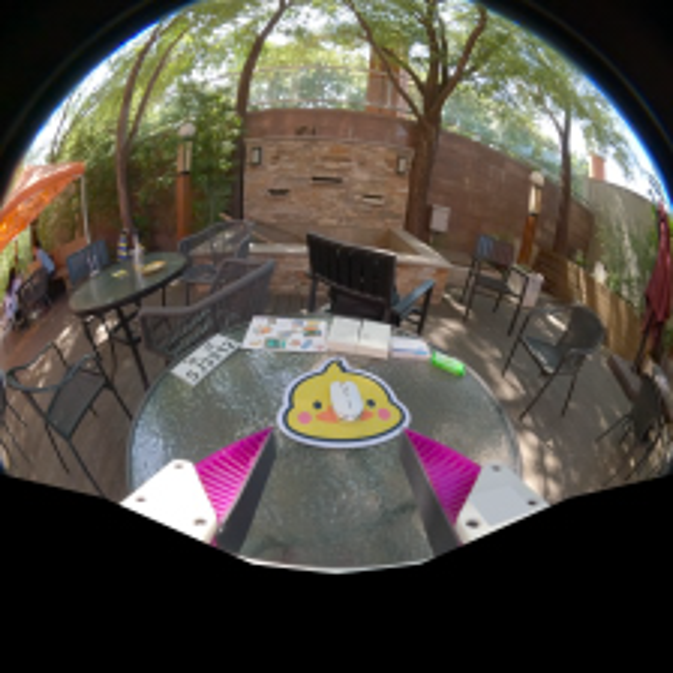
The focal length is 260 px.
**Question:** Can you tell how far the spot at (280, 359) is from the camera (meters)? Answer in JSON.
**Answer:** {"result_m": 0.594}

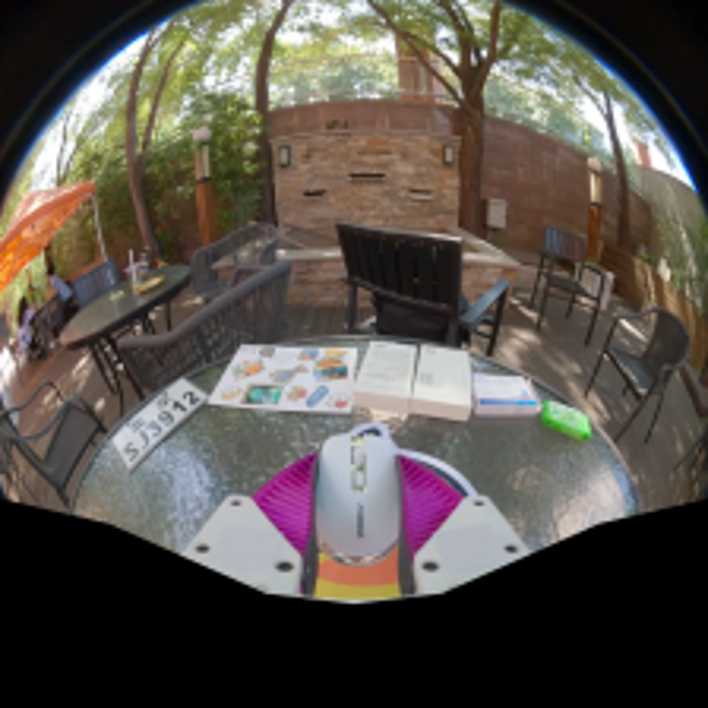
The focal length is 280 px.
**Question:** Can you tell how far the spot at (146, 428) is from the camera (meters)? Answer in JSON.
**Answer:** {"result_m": 0.305}

